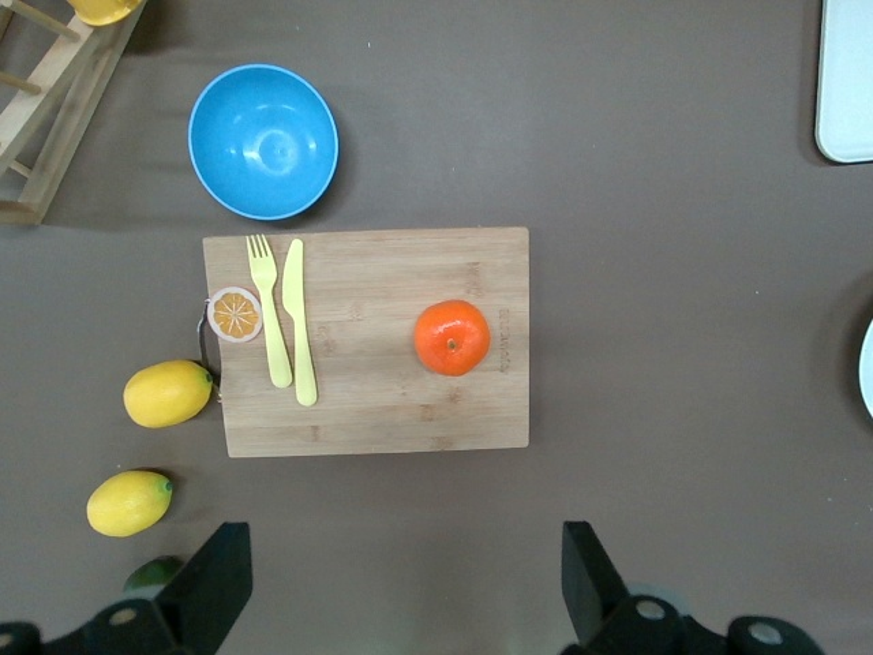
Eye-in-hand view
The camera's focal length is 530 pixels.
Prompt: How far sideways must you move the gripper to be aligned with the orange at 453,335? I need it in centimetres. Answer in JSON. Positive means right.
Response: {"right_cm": 2.2}

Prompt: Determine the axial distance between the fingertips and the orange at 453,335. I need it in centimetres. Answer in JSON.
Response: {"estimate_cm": 33.5}

